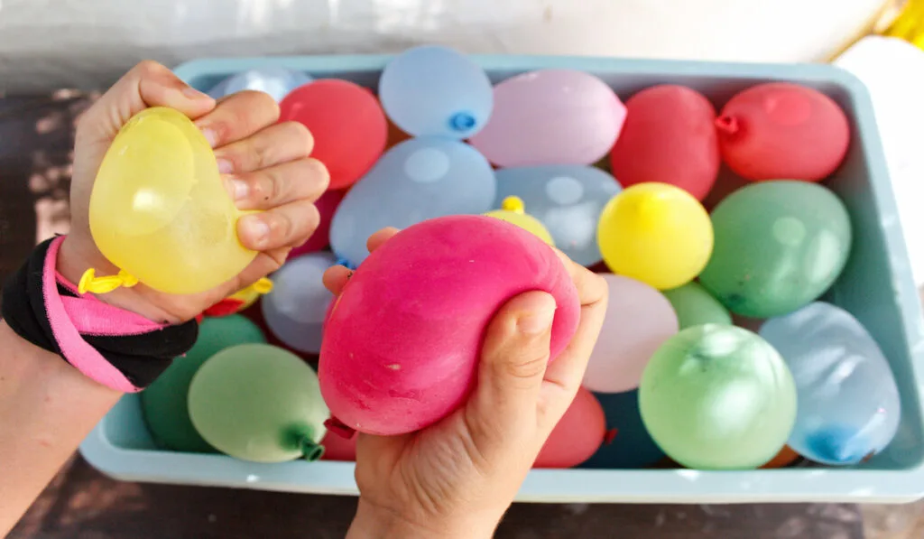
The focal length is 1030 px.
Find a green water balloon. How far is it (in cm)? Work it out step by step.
Position in the image: (718, 397)
Opposite edges: (642, 376), (794, 422)
Size in pixels = √((794 - 642)² + (422 - 376)²) = 159 px
Actual size ≈ 6.7 cm
Distance from the camera = focal length · actual size / size in pixels = 1030 · 6.7 / 159 = 43.4 cm
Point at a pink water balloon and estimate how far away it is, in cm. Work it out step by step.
Position in the image: (550, 119)
Opposite edges: (471, 138), (624, 106)
Size in pixels = √((624 - 471)² + (138 - 106)²) = 156 px
Actual size ≈ 7.8 cm
Distance from the camera = focal length · actual size / size in pixels = 1030 · 7.8 / 156 = 51.5 cm
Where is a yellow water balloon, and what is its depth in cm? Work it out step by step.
Position in the image: (163, 209)
Opposite edges: (145, 111), (179, 292)
Size in pixels = √((179 - 145)² + (292 - 111)²) = 184 px
Actual size ≈ 6.6 cm
Distance from the camera = focal length · actual size / size in pixels = 1030 · 6.6 / 184 = 36.9 cm
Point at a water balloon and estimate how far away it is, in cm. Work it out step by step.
Position in the image: (429, 319)
Opposite edges: (328, 402), (535, 236)
Size in pixels = √((535 - 328)² + (402 - 236)²) = 265 px
Actual size ≈ 8.6 cm
Distance from the camera = focal length · actual size / size in pixels = 1030 · 8.6 / 265 = 33.4 cm
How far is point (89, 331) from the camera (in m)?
0.405
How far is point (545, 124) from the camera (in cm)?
50.5
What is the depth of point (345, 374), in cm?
33.6
